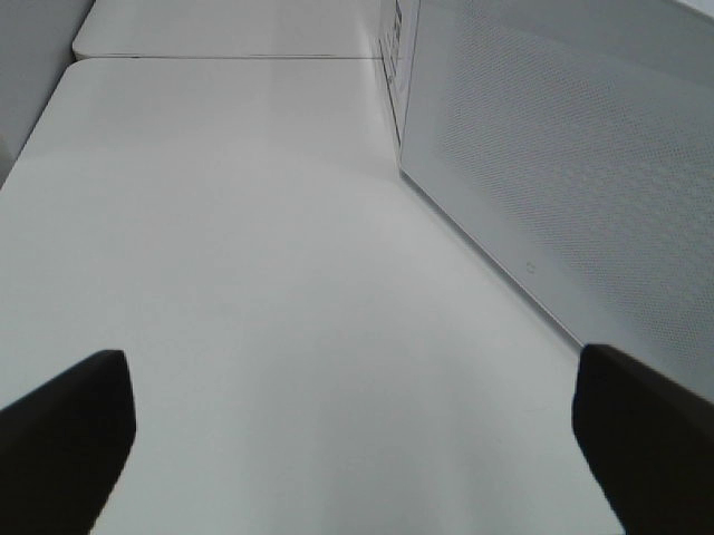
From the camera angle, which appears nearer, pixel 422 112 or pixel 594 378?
pixel 594 378

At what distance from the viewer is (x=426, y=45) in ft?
1.44

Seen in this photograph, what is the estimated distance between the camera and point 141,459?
35.8cm

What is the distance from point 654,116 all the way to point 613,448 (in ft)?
0.77

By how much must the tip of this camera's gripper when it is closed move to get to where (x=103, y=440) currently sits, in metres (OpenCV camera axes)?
(-0.048, 0.006, -0.014)

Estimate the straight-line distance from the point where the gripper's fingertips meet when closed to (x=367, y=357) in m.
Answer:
0.29

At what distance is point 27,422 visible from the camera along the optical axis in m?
0.09

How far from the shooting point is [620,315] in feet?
1.18

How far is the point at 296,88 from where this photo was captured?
0.64m

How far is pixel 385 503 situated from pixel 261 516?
7.5 centimetres

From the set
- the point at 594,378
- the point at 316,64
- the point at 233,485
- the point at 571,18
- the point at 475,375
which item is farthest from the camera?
the point at 316,64

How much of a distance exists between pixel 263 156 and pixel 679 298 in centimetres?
39.0

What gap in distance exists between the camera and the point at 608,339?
0.38 meters

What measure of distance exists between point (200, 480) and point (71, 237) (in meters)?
0.26

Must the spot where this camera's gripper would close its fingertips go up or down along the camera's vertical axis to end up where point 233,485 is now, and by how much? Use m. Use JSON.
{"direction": "down", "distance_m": 0.120}

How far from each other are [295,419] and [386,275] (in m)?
0.14

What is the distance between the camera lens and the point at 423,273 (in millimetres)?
459

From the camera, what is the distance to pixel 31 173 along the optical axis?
545 mm

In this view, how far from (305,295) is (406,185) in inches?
6.29

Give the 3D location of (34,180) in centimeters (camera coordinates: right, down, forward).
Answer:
(-31.1, -6.1, 53.8)

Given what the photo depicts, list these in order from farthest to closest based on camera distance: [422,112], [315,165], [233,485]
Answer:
[315,165], [422,112], [233,485]

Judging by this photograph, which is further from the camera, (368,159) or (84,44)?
(84,44)

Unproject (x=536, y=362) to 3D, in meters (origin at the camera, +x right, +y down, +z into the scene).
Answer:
(0.133, 0.088, 0.405)

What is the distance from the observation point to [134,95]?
0.63 meters

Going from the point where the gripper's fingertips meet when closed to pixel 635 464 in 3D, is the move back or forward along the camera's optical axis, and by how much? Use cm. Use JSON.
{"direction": "back", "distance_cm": 2.1}

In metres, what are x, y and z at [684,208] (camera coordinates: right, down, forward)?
(0.172, -0.018, 0.291)

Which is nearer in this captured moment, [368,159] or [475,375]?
[475,375]
